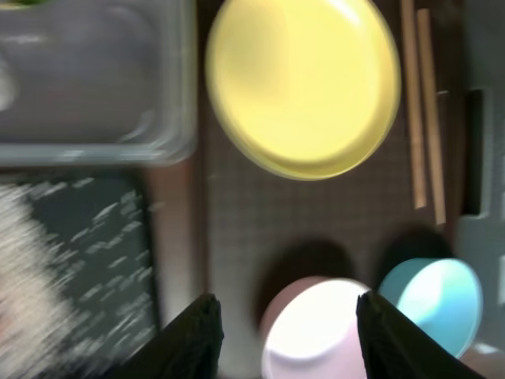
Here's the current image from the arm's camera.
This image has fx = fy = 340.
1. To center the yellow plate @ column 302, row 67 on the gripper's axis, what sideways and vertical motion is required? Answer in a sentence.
To center the yellow plate @ column 302, row 67 on the tool axis, the gripper moves 1.6 centimetres to the right and 3.4 centimetres up.
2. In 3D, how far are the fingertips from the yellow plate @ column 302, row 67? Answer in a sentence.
The gap between the jaw tips and the yellow plate is about 26.9 centimetres.
